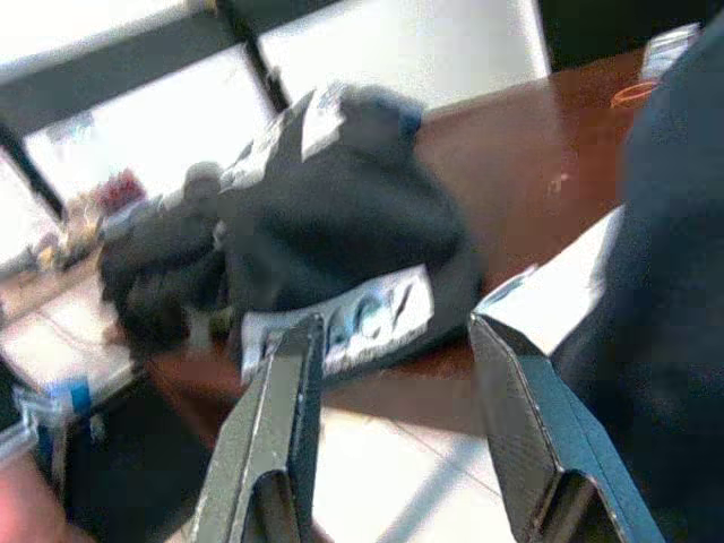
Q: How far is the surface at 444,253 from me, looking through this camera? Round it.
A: It's 27 cm away.
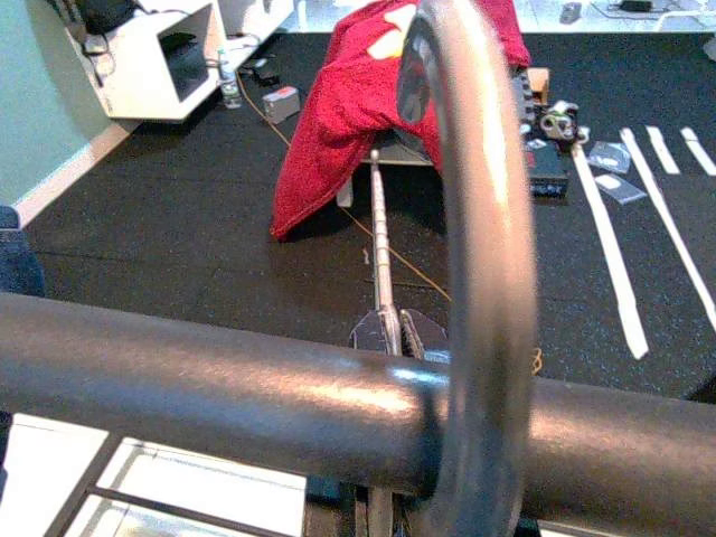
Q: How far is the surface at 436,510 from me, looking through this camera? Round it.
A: It's 6 cm away.
